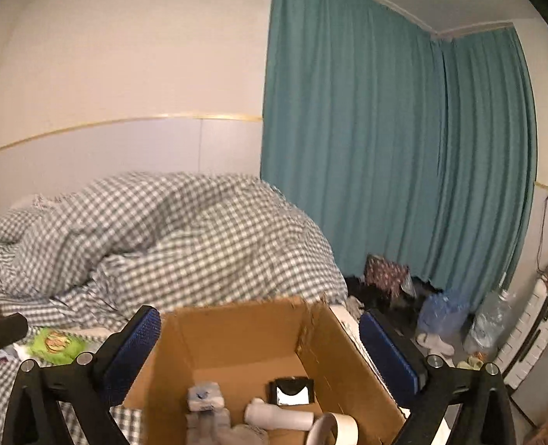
In this picture, how far from the camera is the white tube at (277,416)?
A. 0.26 m
B. 0.12 m
Answer:
A. 0.26 m
Find the depth of the surface at (202,318).
A. 0.34 m
B. 0.73 m
C. 0.16 m
D. 0.07 m
Answer:
A. 0.34 m
Please tell me the depth of the surface at (309,37) as seen from the camera.
A. 1.19 m
B. 0.77 m
Answer:
A. 1.19 m
What's the distance from my viewpoint to the surface at (166,86)?
A. 1.05 m
B. 2.16 m
C. 1.51 m
Answer:
A. 1.05 m
hey which is further back, the open cardboard box at (245,339) or the teal curtain at (397,154)
A. the open cardboard box
B. the teal curtain
Answer:
B. the teal curtain
